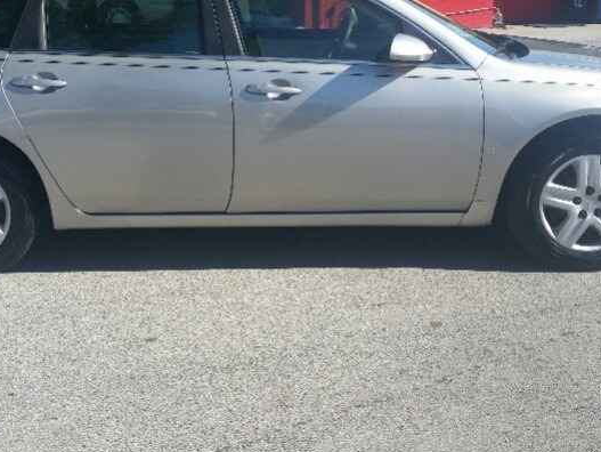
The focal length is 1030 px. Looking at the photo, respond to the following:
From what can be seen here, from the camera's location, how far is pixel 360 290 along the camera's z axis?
491cm

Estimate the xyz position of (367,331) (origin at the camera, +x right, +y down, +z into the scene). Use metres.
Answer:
(0.29, 0.45, 4.43)

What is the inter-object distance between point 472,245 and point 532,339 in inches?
50.8

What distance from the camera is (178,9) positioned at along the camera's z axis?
4.93 meters

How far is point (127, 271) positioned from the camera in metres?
5.14

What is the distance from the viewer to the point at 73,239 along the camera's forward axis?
5.65 metres

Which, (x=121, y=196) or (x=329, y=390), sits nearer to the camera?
(x=329, y=390)

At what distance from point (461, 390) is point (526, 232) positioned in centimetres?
145

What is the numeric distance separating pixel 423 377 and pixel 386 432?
0.48 metres

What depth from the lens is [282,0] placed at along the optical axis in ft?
16.6

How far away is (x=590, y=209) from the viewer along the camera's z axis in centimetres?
513

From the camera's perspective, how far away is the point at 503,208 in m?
5.15

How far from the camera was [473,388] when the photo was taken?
391 cm

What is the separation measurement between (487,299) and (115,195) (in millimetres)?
1818

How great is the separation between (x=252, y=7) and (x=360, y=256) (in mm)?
1411

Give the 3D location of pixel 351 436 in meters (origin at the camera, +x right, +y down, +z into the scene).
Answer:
(0.17, 0.71, 3.53)

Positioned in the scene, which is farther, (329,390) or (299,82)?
(299,82)

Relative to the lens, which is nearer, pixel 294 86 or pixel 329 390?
pixel 329 390

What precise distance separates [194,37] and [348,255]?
1.41 meters

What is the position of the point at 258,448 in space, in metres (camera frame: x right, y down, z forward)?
(-0.14, 0.74, 3.43)

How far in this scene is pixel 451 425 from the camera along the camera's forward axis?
3.62 m
